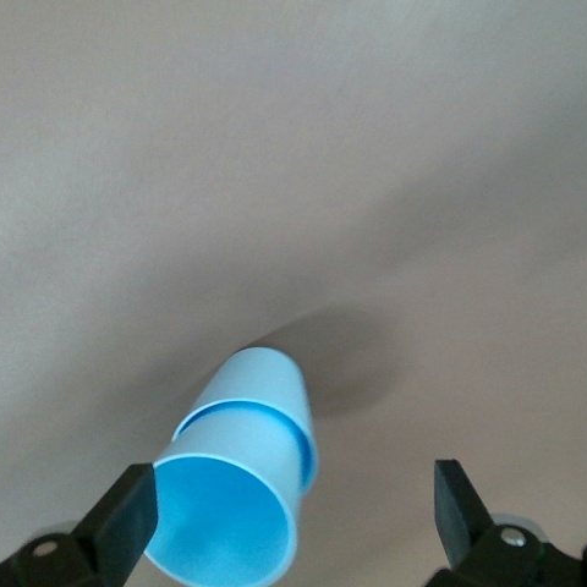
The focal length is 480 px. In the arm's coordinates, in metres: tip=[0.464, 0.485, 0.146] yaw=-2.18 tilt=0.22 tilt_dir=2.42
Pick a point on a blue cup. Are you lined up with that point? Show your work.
Blue cup: at (197, 544)
Going straight down, the gripper lands at: (315, 313)
Error right in the image ≈ -0.044 m
Error up in the image ≈ -0.048 m
Image right, in the arm's axes = (cos(yaw), sin(yaw)) = (cos(-2.18), sin(-2.18)) = (-0.572, -0.820)
Image up, in the arm's axes = (-sin(yaw), cos(yaw)) = (0.820, -0.572)
Move = error right × image right + error up × image up = -0.044 × (-0.572, -0.820) + (-0.048) × (0.820, -0.572) = (-0.014, 0.064) m
Target = tip + move = (0.464, 0.485) + (-0.014, 0.064) = (0.450, 0.549) m
Length of the move = √((-0.014)² + 0.064²) = 0.066 m
Lined up (within 0.02 m)? 0.066 ≥ 0.02, so no
